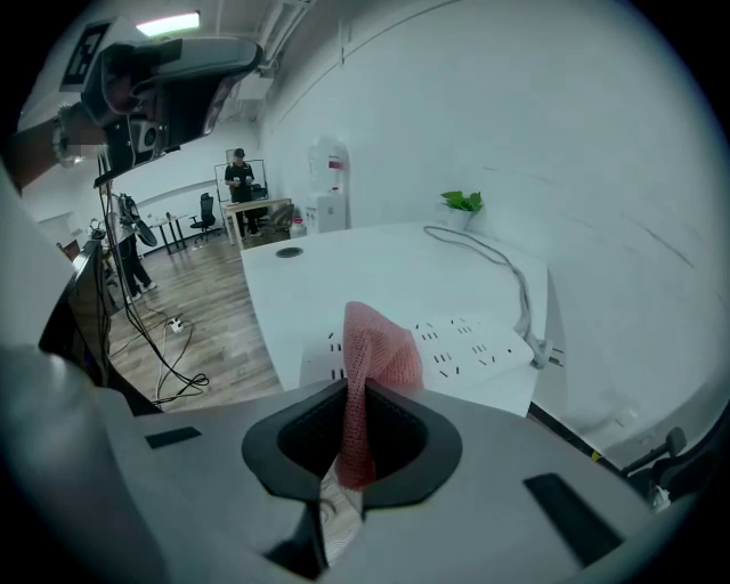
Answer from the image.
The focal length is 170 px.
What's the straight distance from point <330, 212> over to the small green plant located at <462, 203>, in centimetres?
110.2 centimetres

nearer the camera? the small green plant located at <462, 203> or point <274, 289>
Point <274, 289>

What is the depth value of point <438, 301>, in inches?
10.1 inches

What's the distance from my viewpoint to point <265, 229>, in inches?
112.8 inches

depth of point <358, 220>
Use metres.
1.432 metres

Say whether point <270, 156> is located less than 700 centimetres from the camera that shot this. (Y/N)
Y

